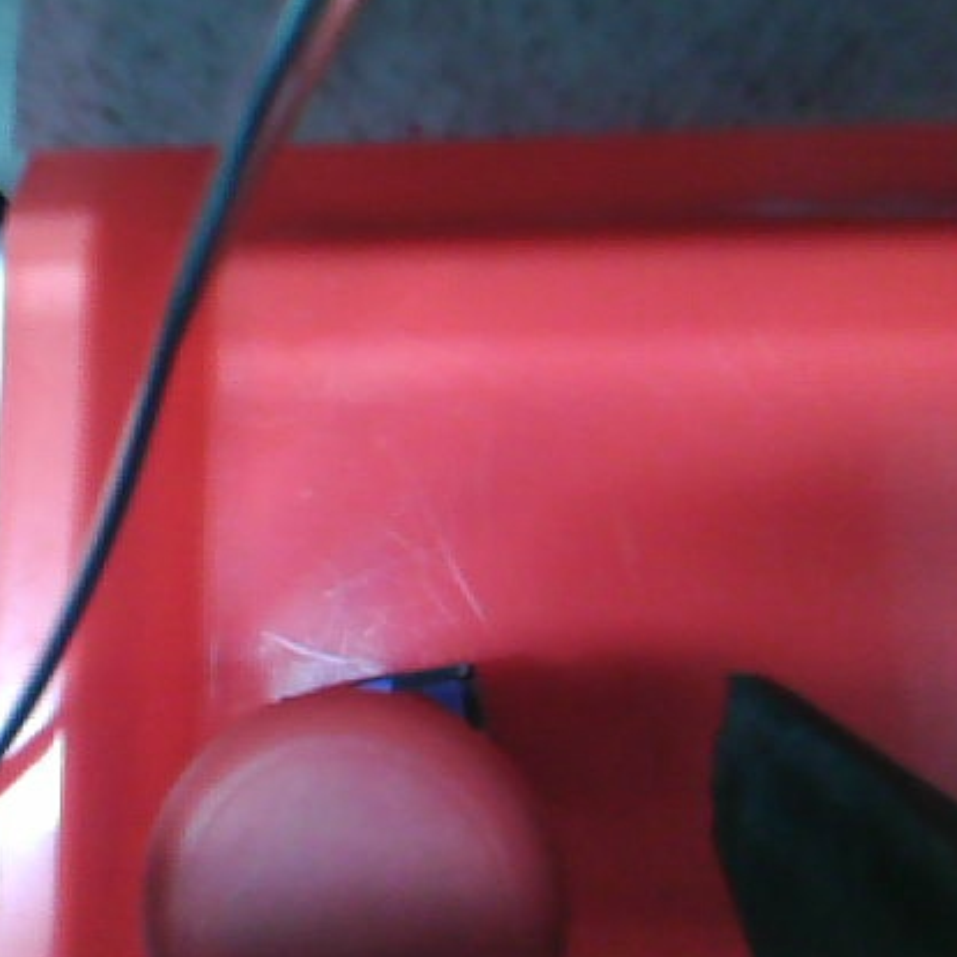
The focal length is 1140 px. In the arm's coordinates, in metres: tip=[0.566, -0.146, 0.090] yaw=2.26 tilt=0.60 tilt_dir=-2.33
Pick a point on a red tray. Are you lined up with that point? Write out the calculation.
Red tray: pixel (618, 424)
Where the gripper would land if it went straight down: (371, 780)
Offset right in the picture: about 0.036 m
Offset up in the picture: about 0.051 m
Picture right, in the arm's axes = (cos(yaw), sin(yaw)) = (cos(2.26), sin(2.26)) = (-0.636, 0.772)
Picture up, in the arm's axes = (-sin(yaw), cos(yaw)) = (-0.772, -0.636)
Move = offset right * picture right + offset up * picture up = 0.036 * (-0.636, 0.772) + 0.051 * (-0.772, -0.636) = (-0.062, -0.005) m
Target = tip + move = (0.566, -0.146) + (-0.062, -0.005) = (0.504, -0.151) m
Distance to move = sqrt((-0.062)^2 + (-0.005)^2) = 0.062 m
Lined up (within 0.02 m)? 0.062 >= 0.02, so no
